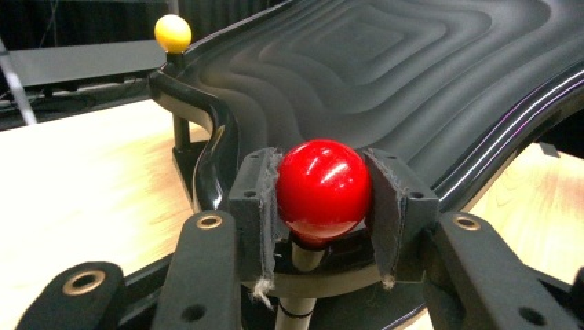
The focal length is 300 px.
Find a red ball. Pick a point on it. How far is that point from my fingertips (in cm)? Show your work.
Where the fingertips would meet: pixel (317, 185), depth ≈ 11.4 cm
Red ball: pixel (322, 184), depth ≈ 8.5 cm
Ahead = object depth − fingertip depth = 8.5 − 11.4 = -2.9 cm
Right of the fingertips ≈ -0.1 cm
Down from the fingertips ≈ -0.2 cm
Straight-line distance = √(ahead² + right² + down²) = √((-2.9)² + (-0.1)² + (-0.2)²) = 2.9 cm
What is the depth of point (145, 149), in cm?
35.1
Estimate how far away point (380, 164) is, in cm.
9.2
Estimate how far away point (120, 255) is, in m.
0.23
